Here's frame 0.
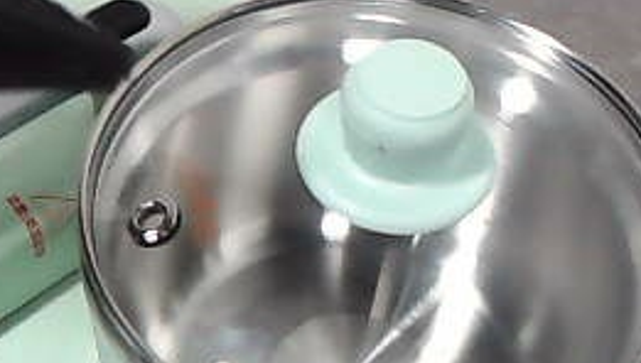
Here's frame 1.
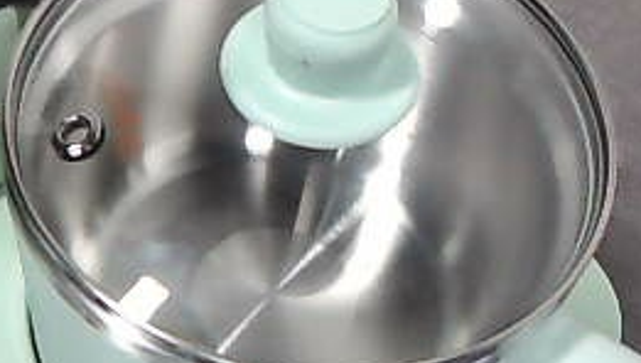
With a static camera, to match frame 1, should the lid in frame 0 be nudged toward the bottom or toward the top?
Toward the top.
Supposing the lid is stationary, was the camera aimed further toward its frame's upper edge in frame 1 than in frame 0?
No.
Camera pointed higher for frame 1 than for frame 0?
No.
